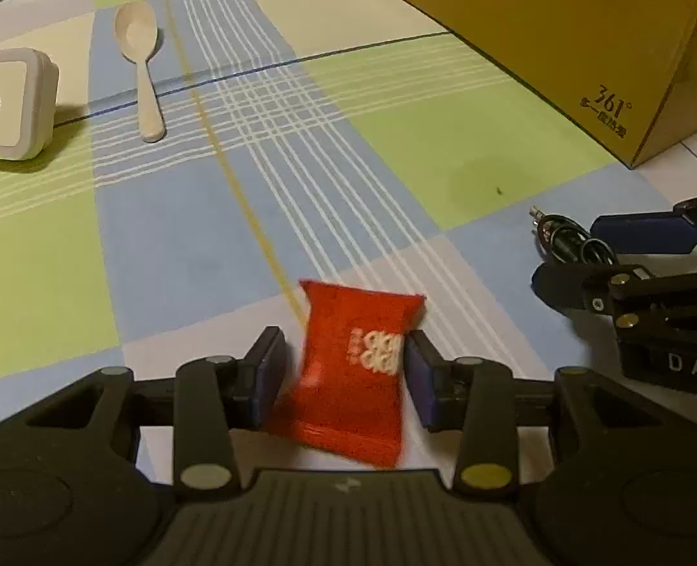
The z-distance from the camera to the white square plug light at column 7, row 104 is 207 mm.
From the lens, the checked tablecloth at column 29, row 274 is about 188 mm away.
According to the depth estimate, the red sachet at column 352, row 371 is 148 mm from the camera.
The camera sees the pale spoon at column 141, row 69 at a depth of 279 mm.
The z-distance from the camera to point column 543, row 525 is 52 mm.
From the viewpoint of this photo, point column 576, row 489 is 57 mm away.
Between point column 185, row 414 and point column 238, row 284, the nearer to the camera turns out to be point column 185, row 414.
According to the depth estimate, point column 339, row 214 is 220 mm from the camera.
